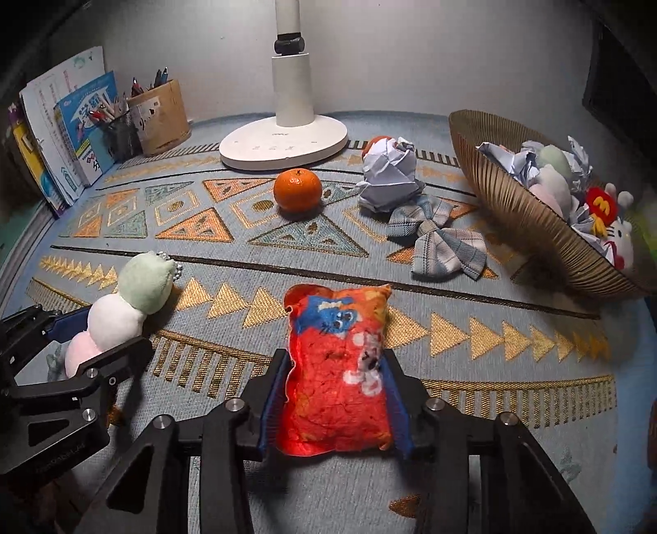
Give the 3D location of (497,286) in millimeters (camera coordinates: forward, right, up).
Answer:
(156, 122, 2)

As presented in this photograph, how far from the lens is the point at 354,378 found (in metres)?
0.101

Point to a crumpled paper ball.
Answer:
(390, 177)

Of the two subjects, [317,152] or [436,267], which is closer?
[436,267]

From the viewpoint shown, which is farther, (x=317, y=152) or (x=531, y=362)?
(x=317, y=152)

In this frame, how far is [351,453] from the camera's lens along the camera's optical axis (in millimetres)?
104

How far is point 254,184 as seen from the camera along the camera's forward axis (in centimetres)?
22.6

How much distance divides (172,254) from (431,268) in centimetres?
19.9

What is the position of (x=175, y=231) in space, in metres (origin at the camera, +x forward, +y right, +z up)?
(0.195, -0.140, 0.052)

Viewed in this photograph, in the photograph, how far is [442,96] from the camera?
263 millimetres

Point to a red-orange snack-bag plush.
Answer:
(339, 370)

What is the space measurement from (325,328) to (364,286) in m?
0.052

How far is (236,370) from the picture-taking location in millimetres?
130

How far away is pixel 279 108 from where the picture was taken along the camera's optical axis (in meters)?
0.255

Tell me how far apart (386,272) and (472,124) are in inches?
8.00

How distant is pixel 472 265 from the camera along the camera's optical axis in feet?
0.520

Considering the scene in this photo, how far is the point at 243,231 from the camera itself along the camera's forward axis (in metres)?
0.190

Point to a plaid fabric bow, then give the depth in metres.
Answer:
[444,242], 0.161 metres

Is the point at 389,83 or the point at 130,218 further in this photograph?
the point at 389,83

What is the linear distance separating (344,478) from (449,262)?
14.6 centimetres

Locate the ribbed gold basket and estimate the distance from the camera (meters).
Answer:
[530, 222], 0.117 meters
